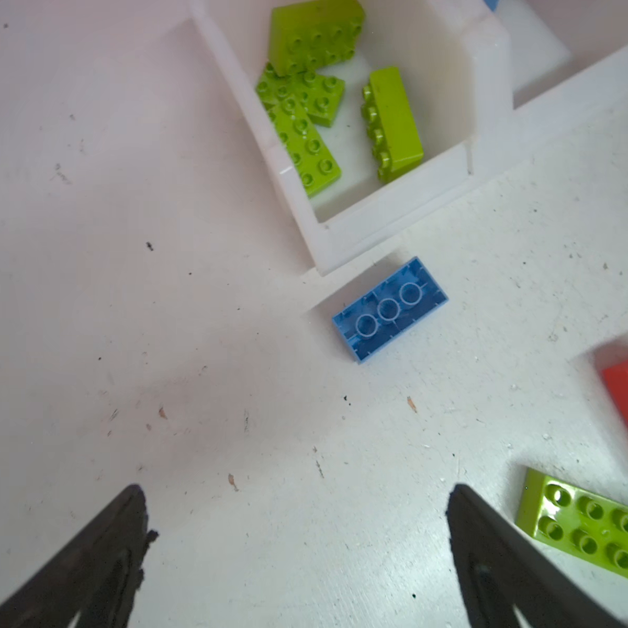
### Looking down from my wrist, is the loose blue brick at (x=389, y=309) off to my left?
Nope

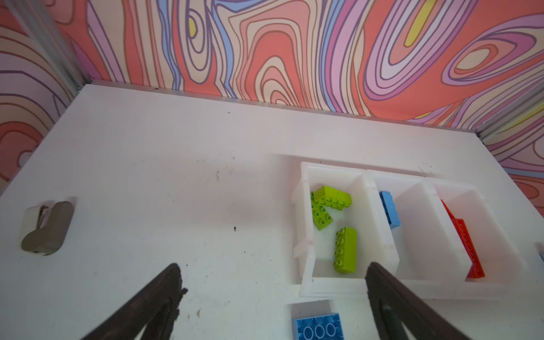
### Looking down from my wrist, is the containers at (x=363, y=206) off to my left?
Nope

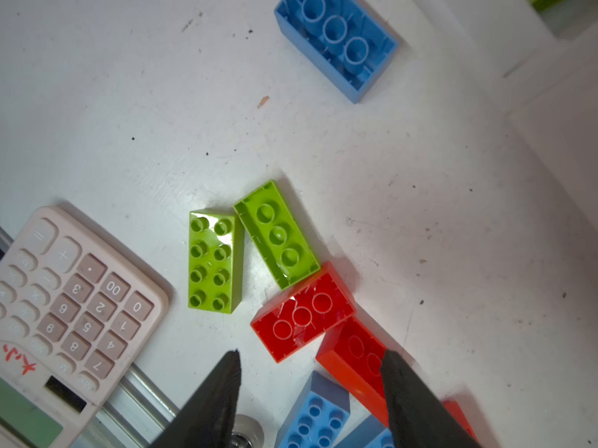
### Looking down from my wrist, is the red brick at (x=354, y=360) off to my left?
Nope

